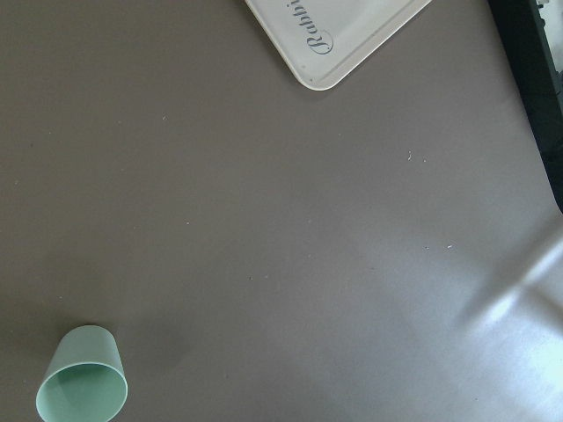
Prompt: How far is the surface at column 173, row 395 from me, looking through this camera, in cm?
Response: approx. 50.9 cm

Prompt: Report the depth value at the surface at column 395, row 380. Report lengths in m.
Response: approx. 0.650 m

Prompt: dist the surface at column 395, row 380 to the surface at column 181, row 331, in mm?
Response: approx. 363 mm

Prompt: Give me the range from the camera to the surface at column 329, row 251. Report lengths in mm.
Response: approx. 533 mm

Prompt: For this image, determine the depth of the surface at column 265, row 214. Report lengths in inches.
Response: approx. 19.0 in

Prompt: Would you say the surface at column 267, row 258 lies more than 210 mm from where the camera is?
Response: yes

